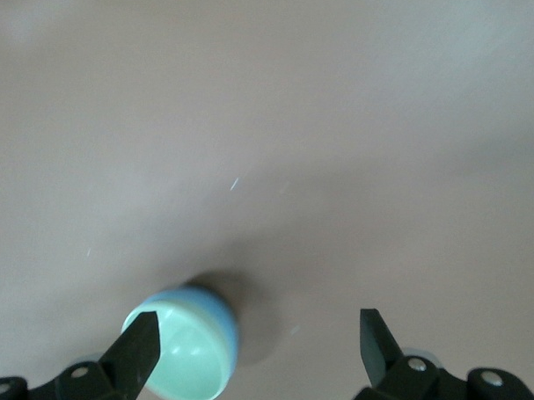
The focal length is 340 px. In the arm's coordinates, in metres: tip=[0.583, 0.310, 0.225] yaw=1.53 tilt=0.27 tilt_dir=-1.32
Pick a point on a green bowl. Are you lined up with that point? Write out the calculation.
Green bowl: at (189, 363)
Where the gripper would land: (323, 207)
Error right in the picture ≈ -0.142 m
Error up in the picture ≈ -0.176 m
Picture right, in the arm's axes = (cos(yaw), sin(yaw)) = (cos(1.53), sin(1.53)) = (0.041, 0.999)
Picture up, in the arm's axes = (-sin(yaw), cos(yaw)) = (-0.999, 0.041)
Move = error right × picture right + error up × picture up = -0.142 × (0.041, 0.999) + (-0.176) × (-0.999, 0.041) = (0.170, -0.149) m
Goal = tip + move = (0.583, 0.310) + (0.170, -0.149) = (0.753, 0.161) m
Distance to move = √(0.170² + (-0.149)²) = 0.226 m
Lined up (within 0.02 m)? 0.226 ≥ 0.02, so no
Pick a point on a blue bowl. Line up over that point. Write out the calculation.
Blue bowl: at (223, 327)
Where the gripper would land: (323, 207)
Error right in the picture ≈ -0.104 m
Error up in the picture ≈ -0.131 m
Picture right, in the arm's axes = (cos(yaw), sin(yaw)) = (cos(1.53), sin(1.53)) = (0.041, 0.999)
Picture up, in the arm's axes = (-sin(yaw), cos(yaw)) = (-0.999, 0.041)
Move = error right × picture right + error up × picture up = -0.104 × (0.041, 0.999) + (-0.131) × (-0.999, 0.041) = (0.127, -0.109) m
Goal = tip + move = (0.583, 0.310) + (0.127, -0.109) = (0.710, 0.201) m
Distance to move = √(0.127² + (-0.109)²) = 0.167 m
Lined up before the move (within 0.02 m)? 0.167 ≥ 0.02, so no
